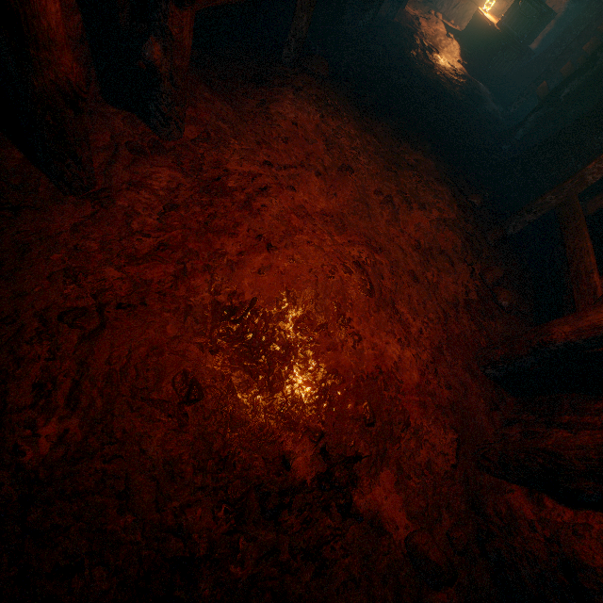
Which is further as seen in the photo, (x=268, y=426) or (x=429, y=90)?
(x=429, y=90)

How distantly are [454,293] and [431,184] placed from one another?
1.78 meters

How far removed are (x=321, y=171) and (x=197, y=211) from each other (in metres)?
1.82

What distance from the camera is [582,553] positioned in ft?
5.88

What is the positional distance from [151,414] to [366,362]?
158 cm

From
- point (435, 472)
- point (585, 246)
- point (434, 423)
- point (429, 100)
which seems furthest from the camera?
point (429, 100)

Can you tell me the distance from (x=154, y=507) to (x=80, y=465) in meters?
0.44

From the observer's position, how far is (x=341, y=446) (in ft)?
6.91

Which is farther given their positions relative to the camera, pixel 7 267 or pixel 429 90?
pixel 429 90

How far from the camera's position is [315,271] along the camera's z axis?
2689 mm

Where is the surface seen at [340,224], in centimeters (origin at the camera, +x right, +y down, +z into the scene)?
(45, -89, 348)

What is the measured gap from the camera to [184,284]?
91.9 inches

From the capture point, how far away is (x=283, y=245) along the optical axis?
272 centimetres

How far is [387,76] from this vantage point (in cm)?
614

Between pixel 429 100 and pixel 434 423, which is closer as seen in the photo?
pixel 434 423

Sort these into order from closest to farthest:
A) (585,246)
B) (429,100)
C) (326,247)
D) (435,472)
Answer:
1. (435,472)
2. (326,247)
3. (585,246)
4. (429,100)

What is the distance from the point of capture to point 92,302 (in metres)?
1.95

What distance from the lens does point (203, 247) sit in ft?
8.07

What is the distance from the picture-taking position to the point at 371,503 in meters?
2.06

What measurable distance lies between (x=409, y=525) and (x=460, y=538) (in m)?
0.36

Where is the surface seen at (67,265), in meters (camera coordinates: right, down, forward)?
(-1.59, -0.25, 2.05)

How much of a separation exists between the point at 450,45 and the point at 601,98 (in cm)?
632

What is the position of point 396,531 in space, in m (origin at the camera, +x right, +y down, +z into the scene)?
(0.64, 1.57, 2.05)
